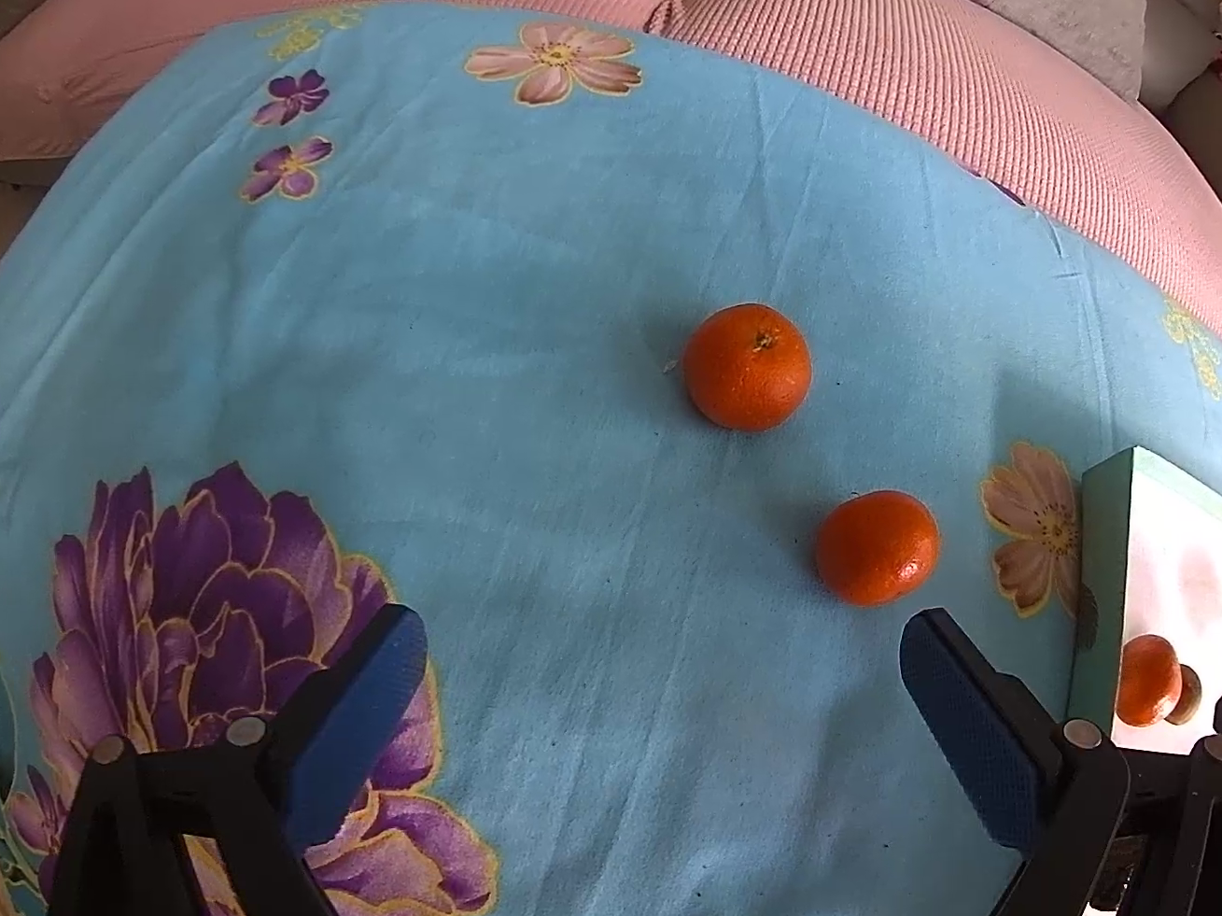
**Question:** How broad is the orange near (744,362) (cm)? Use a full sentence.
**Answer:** The width across the orange near (744,362) works out to 3.7 cm.

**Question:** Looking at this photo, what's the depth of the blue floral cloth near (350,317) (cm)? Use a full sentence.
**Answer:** In this image, the depth of the blue floral cloth near (350,317) is roughly 16.8 cm.

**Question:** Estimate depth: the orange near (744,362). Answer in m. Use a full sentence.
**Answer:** The orange near (744,362) sits 0.159 m from the camera.

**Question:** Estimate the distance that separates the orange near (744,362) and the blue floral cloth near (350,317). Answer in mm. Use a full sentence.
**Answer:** In the real scene, the orange near (744,362) and the blue floral cloth near (350,317) are separated by 128 mm, point to point.

